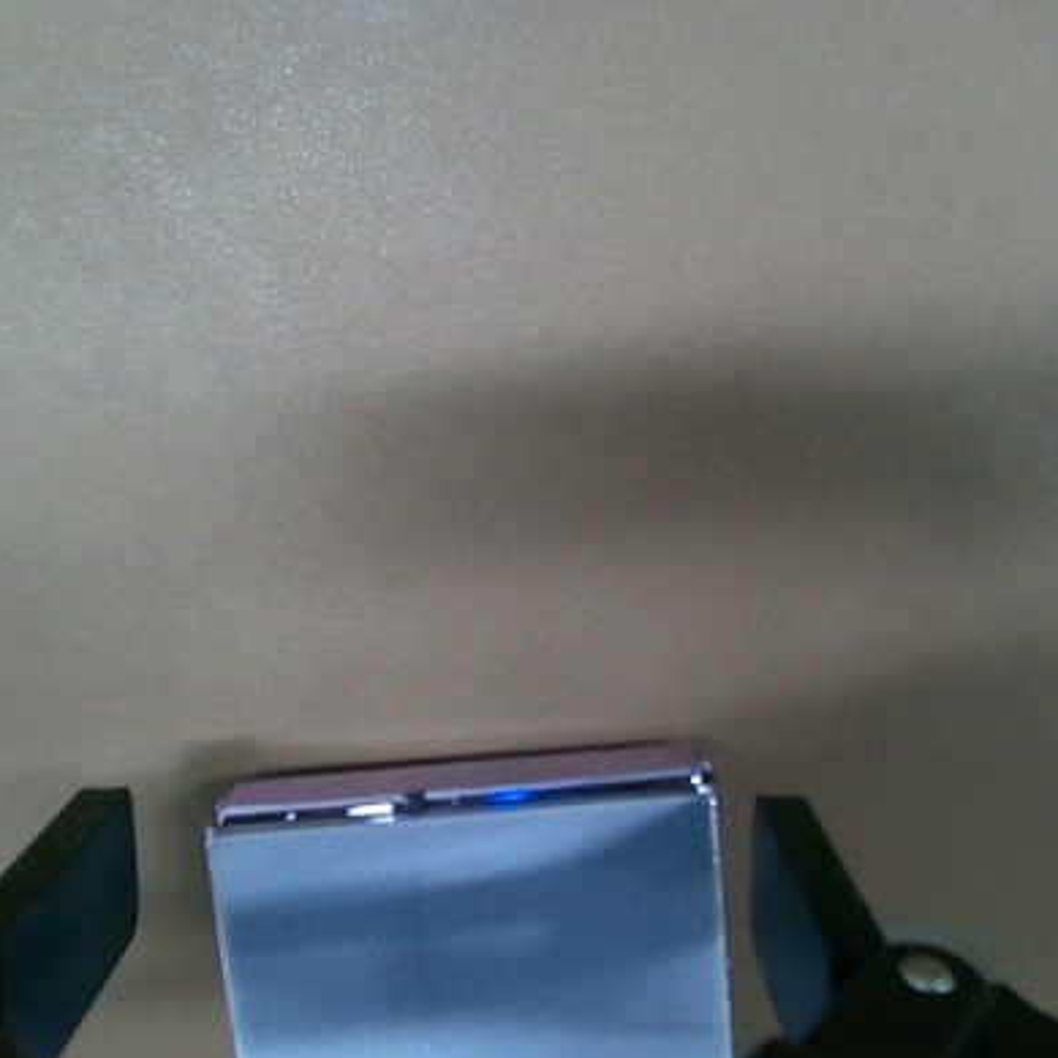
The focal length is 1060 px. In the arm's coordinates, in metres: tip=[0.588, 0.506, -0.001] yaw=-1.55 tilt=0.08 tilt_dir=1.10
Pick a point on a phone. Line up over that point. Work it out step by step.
Phone: pixel (501, 923)
Going straight down, the gripper lands at: (454, 822)
Error right in the image ≈ 0.009 m
Error up in the image ≈ -0.008 m
Image right, in the arm's axes = (cos(yaw), sin(yaw)) = (cos(-1.55), sin(-1.55)) = (0.021, -1.000)
Image up, in the arm's axes = (-sin(yaw), cos(yaw)) = (1.000, 0.021)
Move = error right × image right + error up × image up = 0.009 × (0.021, -1.000) + (-0.008) × (1.000, 0.021) = (-0.008, -0.009) m
Goal = tip + move = (0.588, 0.506) + (-0.008, -0.009) = (0.580, 0.497) m
Distance to move = √((-0.008)² + (-0.009)²) = 0.012 m
Already lined up (within 0.02 m)? 0.012 < 0.02, so yes
